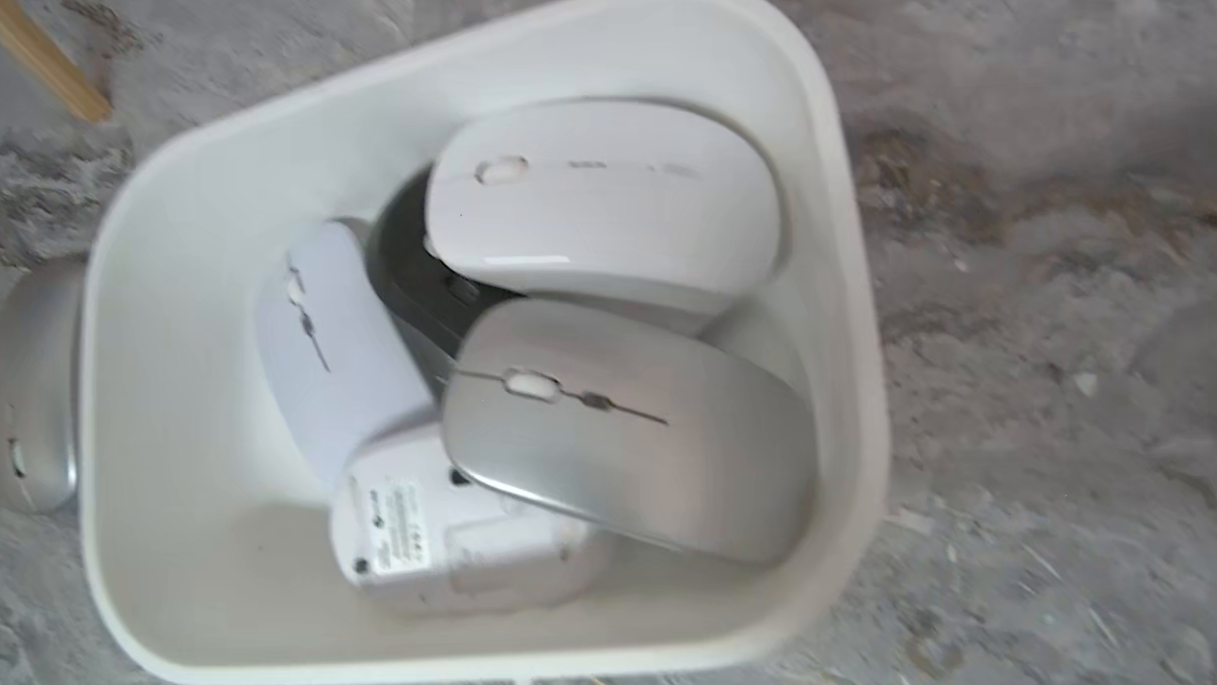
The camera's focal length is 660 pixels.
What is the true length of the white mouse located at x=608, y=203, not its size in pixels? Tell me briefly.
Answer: Somewhere around 4.4 inches.
